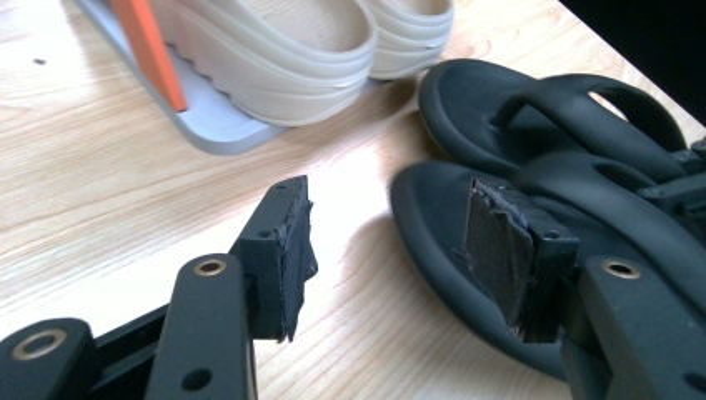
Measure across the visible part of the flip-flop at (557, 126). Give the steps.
True size: about 17.8 cm
Edge pixels: (420, 109), (683, 142)
Apparent size = sqrt((683 - 420)^2 + (142 - 109)^2) = 265 px
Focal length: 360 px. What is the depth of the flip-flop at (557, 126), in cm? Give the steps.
Distance from the camera = focal length * true size / apparent size = 360 * 17.8 / 265 = 24.2 cm
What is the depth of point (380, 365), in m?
0.175
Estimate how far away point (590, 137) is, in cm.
20.0
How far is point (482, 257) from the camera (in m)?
0.097
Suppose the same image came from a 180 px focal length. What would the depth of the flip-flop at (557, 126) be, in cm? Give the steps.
Distance from the camera = focal length * true size / apparent size = 180 * 17.8 / 265 = 12.1 cm
